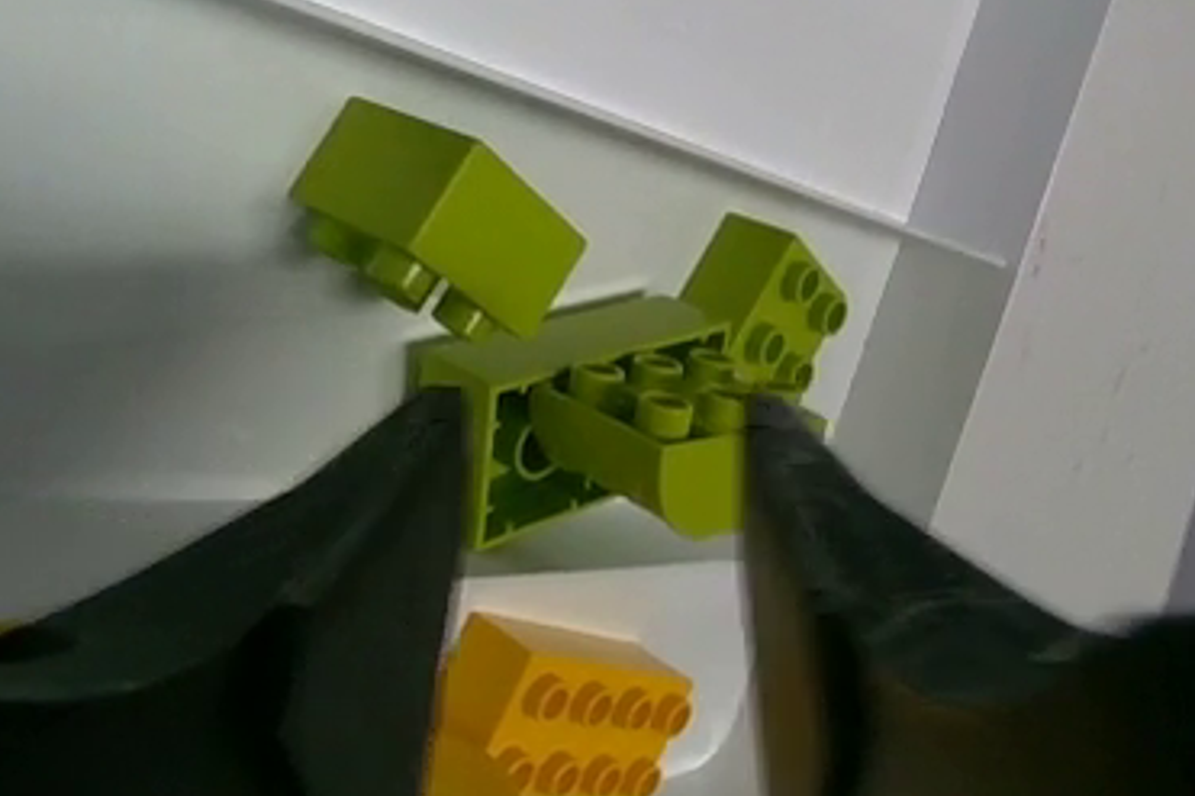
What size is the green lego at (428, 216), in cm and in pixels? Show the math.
Physical size ≈ 4.3 cm
Edge pixels: (322, 145), (553, 299)
Apparent size = √((553 − 322)² + (299 − 145)²) = 278 px
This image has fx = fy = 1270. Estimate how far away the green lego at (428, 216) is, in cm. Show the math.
Depth = focal length × physical size / apparent size = 1270 × 4.3 / 278 = 19.6 cm
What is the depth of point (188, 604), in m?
0.083
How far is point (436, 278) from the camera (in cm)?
18.9
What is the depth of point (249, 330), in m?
0.200
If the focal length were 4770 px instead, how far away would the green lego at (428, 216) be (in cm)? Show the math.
Depth = focal length × physical size / apparent size = 4770 × 4.3 / 278 = 73.8 cm
